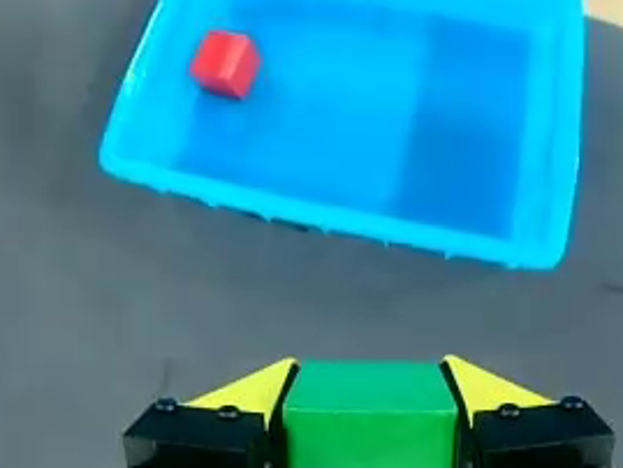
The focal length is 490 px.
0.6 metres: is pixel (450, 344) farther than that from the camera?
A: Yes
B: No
B
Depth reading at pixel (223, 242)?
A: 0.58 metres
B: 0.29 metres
B
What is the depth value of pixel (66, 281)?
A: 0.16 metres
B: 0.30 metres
B
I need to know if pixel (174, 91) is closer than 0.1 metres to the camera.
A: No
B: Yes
A
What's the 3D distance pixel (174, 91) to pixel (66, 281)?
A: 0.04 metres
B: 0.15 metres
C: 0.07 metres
B
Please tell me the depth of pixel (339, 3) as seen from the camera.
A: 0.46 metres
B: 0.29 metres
B
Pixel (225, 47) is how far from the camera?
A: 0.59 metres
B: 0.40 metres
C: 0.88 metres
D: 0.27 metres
D
